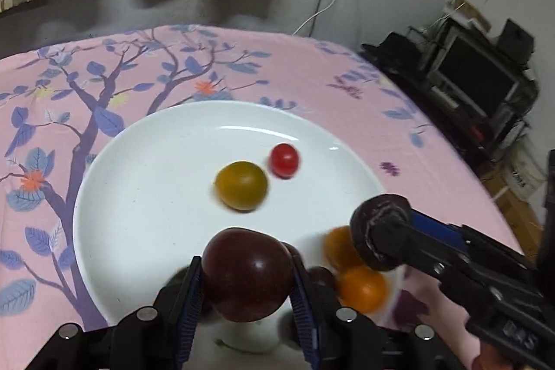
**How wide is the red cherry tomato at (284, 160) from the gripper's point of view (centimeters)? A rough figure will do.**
3 cm wide.

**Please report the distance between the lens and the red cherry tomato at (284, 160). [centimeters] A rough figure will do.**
It's 24 cm away.

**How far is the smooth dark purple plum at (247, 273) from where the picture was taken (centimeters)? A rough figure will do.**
Somewhere near 9 cm.

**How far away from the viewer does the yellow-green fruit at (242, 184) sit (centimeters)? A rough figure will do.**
The camera is 20 cm from the yellow-green fruit at (242, 184).

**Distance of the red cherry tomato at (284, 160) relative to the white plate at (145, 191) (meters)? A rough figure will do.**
~0.12 m

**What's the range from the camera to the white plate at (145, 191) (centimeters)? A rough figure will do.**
21 cm, roughly.

